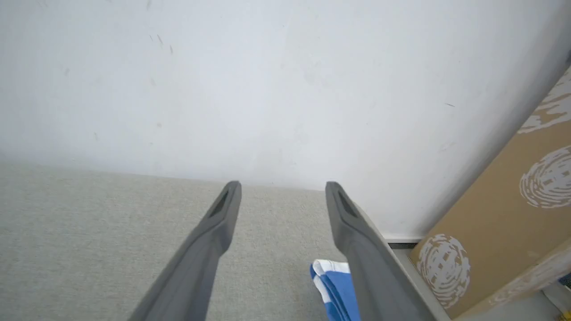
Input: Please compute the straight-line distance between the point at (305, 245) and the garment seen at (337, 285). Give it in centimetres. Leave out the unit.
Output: 9.9
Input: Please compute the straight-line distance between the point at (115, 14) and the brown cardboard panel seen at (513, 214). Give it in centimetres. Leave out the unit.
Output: 93.8
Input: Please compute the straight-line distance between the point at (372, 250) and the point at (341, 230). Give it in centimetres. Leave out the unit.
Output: 1.5
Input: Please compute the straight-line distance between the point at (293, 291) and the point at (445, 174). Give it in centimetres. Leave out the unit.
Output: 65.4
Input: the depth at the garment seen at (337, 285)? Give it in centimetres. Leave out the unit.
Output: 22.6
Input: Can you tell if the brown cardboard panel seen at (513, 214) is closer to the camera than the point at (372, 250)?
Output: no
